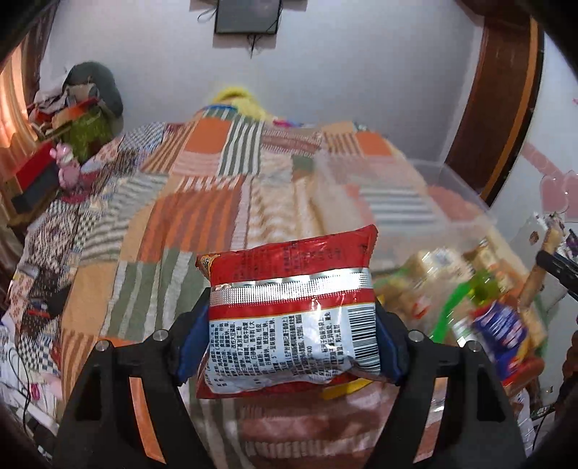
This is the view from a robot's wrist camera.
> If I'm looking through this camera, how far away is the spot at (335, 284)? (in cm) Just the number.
8.6
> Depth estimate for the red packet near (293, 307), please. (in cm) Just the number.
8.3
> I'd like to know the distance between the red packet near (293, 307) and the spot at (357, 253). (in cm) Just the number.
3.5
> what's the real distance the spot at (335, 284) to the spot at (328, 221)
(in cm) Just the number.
22.1
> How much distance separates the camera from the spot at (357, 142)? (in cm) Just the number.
66.5
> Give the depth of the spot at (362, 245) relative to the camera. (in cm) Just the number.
9.5
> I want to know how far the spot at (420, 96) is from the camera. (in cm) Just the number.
141.1
